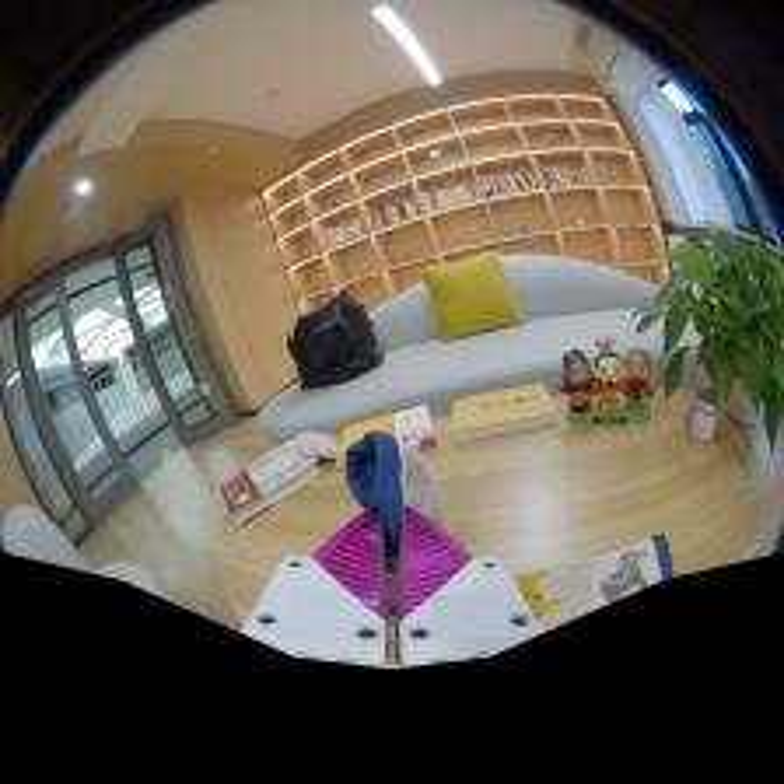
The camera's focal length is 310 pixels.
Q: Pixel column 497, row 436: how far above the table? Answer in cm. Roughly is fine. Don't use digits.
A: Zero centimetres
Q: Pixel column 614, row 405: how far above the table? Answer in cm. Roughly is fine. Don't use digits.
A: Two centimetres
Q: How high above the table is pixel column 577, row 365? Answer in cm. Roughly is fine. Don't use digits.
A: Eleven centimetres
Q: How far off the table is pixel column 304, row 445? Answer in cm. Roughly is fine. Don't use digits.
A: Six centimetres
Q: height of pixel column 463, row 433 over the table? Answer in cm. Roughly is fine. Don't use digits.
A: Two centimetres
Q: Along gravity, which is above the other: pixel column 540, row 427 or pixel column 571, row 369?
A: Pixel column 571, row 369
